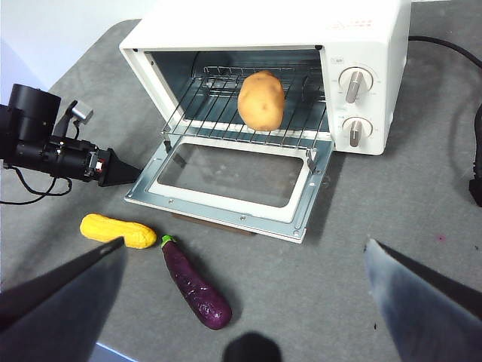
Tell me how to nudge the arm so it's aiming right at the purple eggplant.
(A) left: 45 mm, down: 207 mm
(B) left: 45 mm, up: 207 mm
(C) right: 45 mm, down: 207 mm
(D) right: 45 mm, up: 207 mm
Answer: A
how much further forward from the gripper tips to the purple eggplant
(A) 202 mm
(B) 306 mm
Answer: A
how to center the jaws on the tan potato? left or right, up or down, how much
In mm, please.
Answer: Right: 20 mm, up: 17 mm
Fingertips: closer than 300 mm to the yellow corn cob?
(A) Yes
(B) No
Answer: B
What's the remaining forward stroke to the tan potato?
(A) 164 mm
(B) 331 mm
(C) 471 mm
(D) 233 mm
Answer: B
